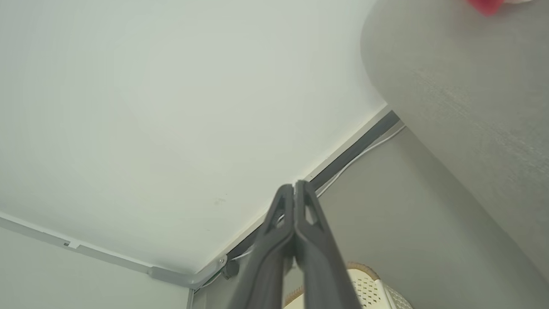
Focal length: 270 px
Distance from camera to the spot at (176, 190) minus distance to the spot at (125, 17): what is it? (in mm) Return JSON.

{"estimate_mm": 278}

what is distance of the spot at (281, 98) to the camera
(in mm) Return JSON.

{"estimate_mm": 713}

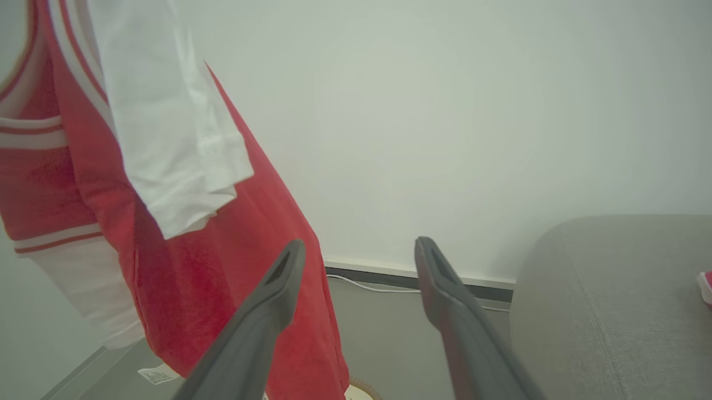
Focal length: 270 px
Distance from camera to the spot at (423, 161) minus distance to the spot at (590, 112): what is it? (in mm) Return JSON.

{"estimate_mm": 159}

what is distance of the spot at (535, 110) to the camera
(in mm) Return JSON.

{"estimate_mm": 501}

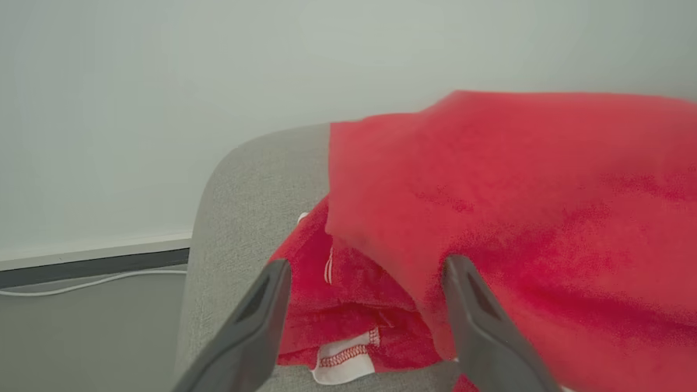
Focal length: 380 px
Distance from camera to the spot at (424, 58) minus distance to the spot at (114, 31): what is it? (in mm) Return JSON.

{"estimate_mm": 78}

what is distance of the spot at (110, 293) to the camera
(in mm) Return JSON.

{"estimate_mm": 697}

